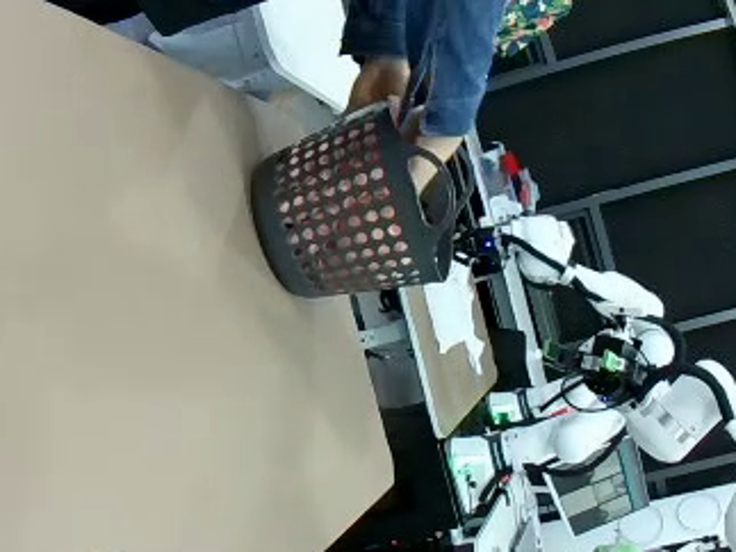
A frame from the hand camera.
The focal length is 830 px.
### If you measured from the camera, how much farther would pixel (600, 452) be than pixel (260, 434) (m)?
Approx. 1.26 metres

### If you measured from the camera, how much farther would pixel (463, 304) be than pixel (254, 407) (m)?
Approx. 1.89 metres

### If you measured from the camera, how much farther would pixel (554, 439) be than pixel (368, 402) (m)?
Approx. 0.92 metres

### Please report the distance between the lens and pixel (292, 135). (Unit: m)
Approx. 1.23 metres

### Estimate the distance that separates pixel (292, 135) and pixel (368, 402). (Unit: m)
Approx. 0.42 metres

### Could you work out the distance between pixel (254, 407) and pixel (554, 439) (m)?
Approx. 1.45 metres

